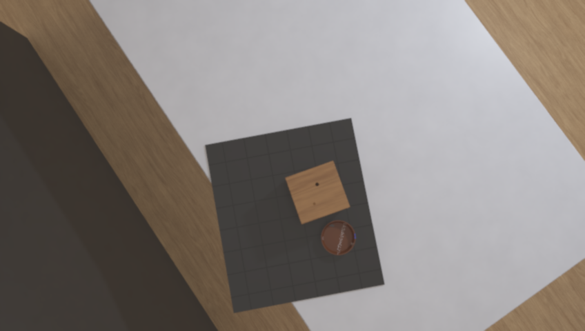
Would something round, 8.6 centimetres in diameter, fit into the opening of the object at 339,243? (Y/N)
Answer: N
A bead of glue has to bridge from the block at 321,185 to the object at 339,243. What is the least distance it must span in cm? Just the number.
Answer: 1.6
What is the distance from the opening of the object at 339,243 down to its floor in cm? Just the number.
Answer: 1.1
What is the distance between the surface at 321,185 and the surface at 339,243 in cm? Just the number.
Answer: 12.7
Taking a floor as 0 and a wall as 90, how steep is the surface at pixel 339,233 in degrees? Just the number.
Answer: 0
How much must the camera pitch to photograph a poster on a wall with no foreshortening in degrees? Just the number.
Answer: 85
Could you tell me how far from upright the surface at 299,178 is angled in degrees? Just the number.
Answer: 90
